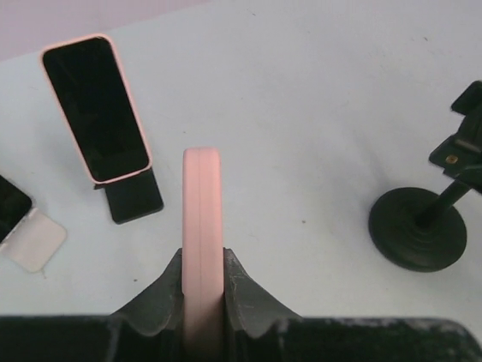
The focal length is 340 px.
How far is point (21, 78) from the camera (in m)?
0.548
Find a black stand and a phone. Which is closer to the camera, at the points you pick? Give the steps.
Black stand: at (134, 197), depth: about 45.0 cm
Phone: at (83, 70), depth: about 33.5 cm
Comparison: 33.5 < 45.0
Answer: phone
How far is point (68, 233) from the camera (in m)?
0.438
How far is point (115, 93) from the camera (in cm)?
35.2
